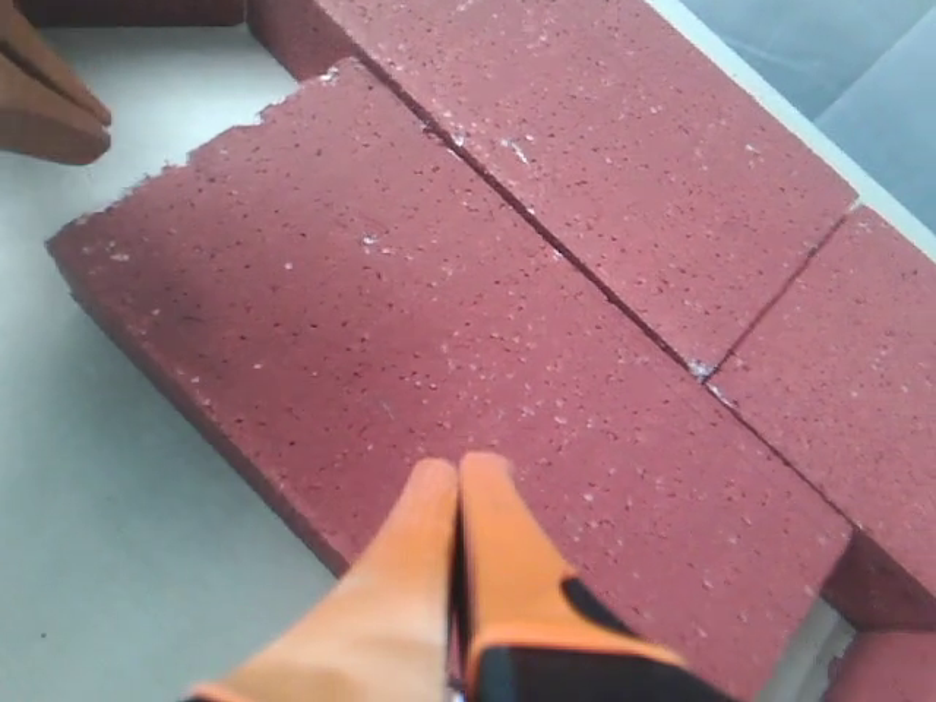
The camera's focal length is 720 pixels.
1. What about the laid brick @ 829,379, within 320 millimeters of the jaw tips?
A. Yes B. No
A
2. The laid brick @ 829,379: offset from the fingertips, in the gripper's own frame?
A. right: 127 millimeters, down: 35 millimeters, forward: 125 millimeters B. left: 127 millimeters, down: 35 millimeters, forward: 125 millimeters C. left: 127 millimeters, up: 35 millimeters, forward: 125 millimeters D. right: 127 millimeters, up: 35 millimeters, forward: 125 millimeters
A
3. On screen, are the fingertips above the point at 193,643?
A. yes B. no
A
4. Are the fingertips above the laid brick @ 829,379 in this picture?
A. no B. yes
A
